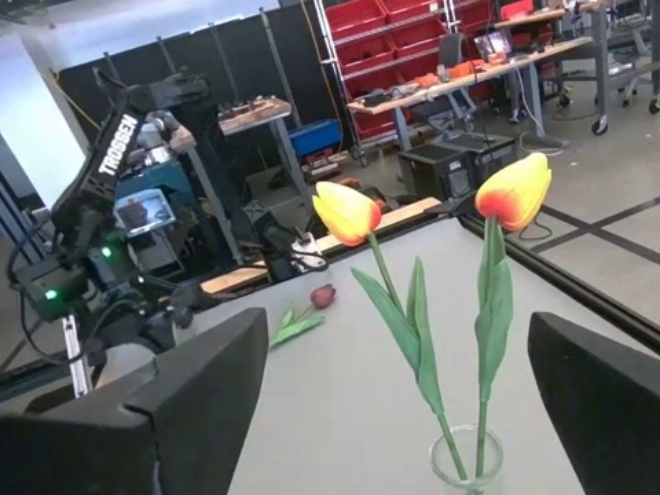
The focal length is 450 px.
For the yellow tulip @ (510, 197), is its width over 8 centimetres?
no
